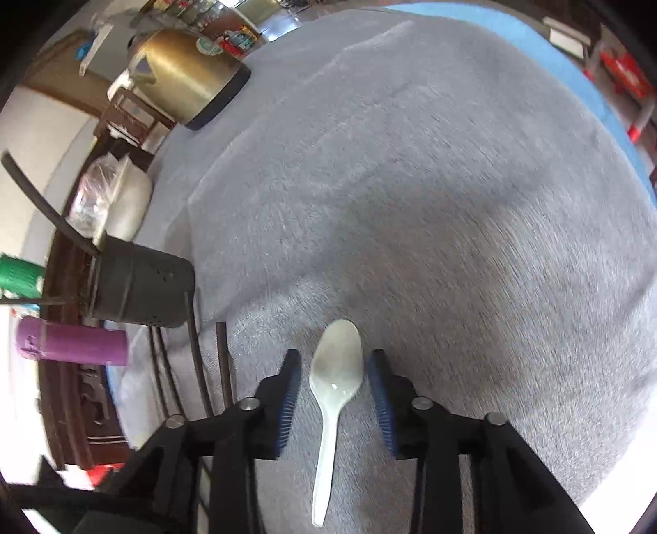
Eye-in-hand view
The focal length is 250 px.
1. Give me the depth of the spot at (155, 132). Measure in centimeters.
About 102.5 cm
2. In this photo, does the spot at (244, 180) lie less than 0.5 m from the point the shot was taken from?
Yep
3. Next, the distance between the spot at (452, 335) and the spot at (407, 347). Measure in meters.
About 0.022 m
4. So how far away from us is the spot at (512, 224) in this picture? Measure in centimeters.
About 9.3 cm
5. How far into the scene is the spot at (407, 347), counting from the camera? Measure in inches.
About 4.4 in
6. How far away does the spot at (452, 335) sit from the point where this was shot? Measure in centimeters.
About 10.3 cm
